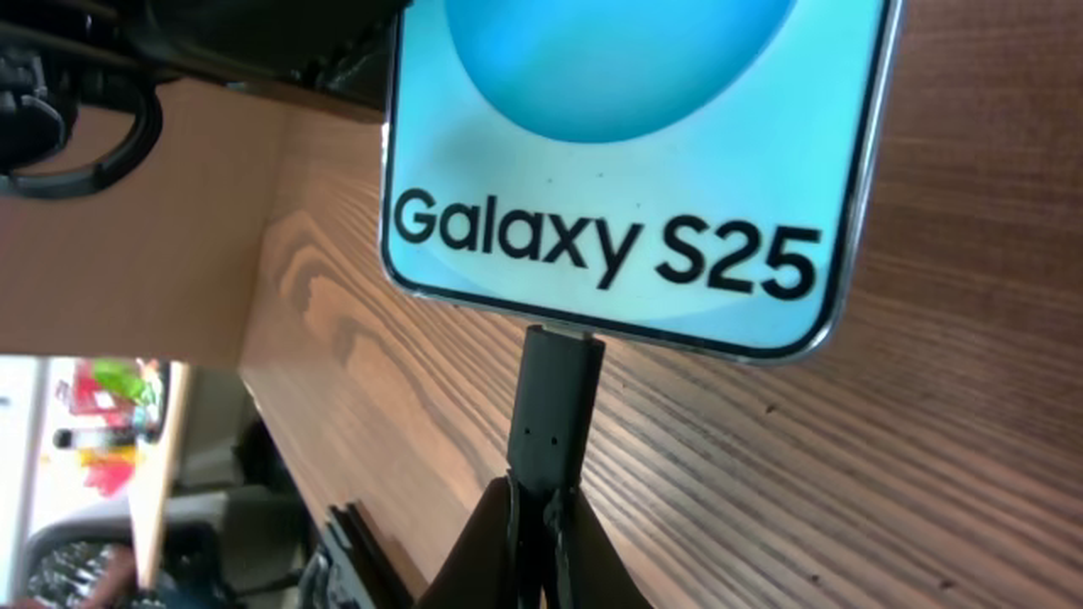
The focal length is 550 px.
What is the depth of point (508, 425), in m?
0.288
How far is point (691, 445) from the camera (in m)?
0.207
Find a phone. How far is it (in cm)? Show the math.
Pixel: (630, 144)
Endpoints: (384, 159), (869, 183)
Apparent span = √((869 - 384)² + (183 - 159)²) = 486 px
True span ≈ 7.0 cm
Distance = focal length × true span / apparent span = 550 × 7.0 / 486 = 7.9 cm
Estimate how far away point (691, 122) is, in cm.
7.0
